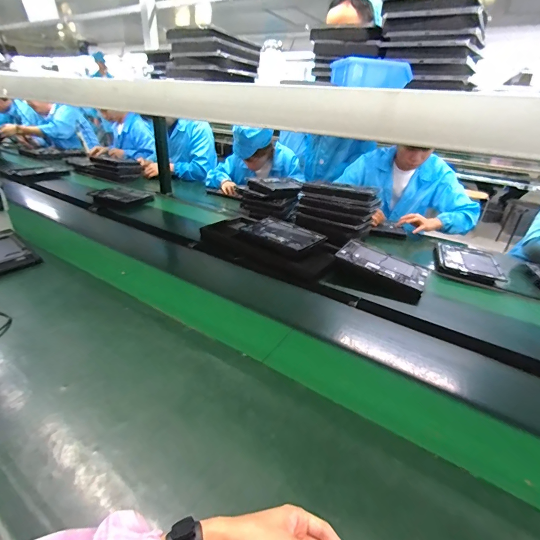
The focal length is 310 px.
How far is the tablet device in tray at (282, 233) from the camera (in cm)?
107.3
